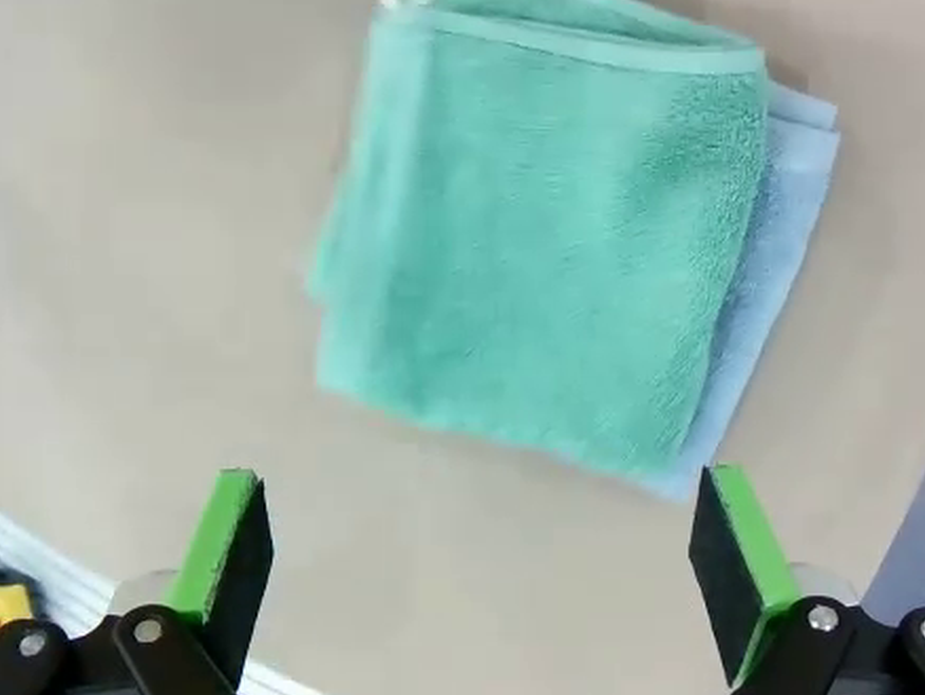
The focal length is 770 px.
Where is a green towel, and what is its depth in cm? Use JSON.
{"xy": [539, 222], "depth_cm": 31.1}
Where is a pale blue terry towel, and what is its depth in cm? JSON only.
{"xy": [801, 132], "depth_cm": 27.8}
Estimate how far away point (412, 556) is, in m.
0.405
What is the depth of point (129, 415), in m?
0.448
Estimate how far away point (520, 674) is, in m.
0.400
